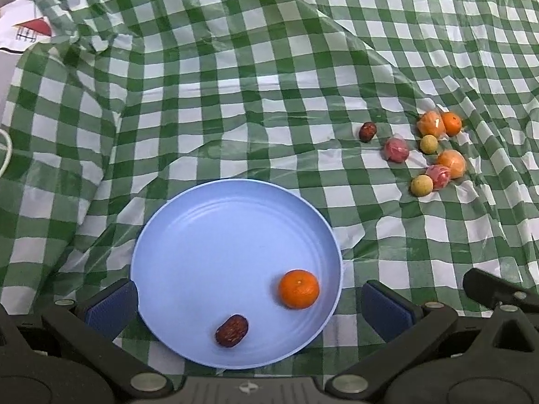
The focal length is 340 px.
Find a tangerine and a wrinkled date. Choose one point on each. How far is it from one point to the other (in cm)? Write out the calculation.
Tangerine: pixel (298, 287), depth ≈ 29.2 cm
Wrinkled date: pixel (234, 329), depth ≈ 27.5 cm
Difference in the image plane ≈ 6.4 cm
Depth difference = 29.2 - 27.5 = 1.7 cm
Straight-line distance = √(difference in the image plane² + depth difference²) = √(6.4² + 1.7²) = 6.6 cm
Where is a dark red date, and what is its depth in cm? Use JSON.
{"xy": [367, 131], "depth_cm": 43.0}
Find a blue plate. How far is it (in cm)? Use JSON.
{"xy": [214, 252], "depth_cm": 33.7}
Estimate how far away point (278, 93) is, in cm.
49.7
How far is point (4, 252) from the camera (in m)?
0.241
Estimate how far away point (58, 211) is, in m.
0.299
